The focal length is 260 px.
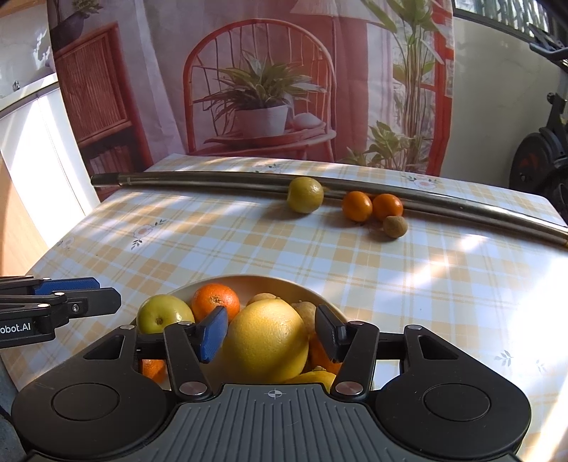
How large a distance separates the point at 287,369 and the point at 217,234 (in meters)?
0.24

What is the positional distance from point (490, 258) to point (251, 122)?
2.076 feet

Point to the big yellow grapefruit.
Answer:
(266,344)

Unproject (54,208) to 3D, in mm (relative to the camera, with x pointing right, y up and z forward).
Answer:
(-1022, 186, 917)

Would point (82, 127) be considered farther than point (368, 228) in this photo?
Yes

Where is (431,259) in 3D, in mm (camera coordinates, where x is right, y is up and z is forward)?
(173, -12, 254)

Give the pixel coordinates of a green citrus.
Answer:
(305, 195)

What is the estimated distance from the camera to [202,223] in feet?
1.16

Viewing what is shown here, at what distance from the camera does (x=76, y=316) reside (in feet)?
0.44

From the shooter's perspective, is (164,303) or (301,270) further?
(301,270)

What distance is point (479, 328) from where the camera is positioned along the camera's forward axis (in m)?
0.18

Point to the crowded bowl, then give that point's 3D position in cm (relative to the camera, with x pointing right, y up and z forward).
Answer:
[269, 282], at (-0.3, -2.9, 22.5)

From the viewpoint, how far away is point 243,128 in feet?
2.18

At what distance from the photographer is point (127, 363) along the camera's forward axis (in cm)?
6.1

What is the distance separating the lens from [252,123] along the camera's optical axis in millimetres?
660

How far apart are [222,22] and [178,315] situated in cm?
66.3

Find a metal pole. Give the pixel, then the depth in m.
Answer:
(220, 178), 0.407 m

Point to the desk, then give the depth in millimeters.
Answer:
(443,284), 227 millimeters

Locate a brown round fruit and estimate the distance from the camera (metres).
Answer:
(395, 226), 0.276 metres

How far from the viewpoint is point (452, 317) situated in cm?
19.7

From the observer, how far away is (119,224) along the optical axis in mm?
384

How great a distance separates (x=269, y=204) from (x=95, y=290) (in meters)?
0.27
